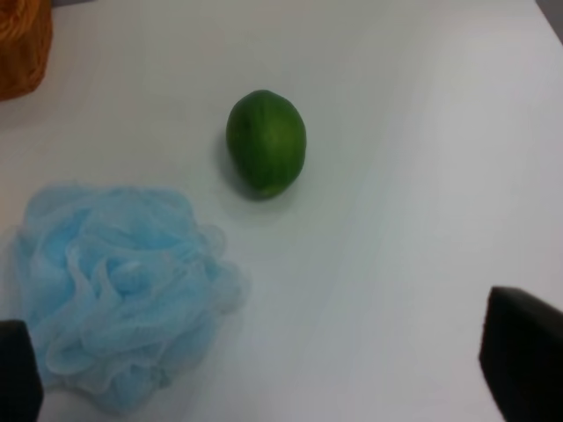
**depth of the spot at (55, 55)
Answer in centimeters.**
35

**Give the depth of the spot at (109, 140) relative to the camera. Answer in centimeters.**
34

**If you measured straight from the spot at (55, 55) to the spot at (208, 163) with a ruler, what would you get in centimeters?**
12

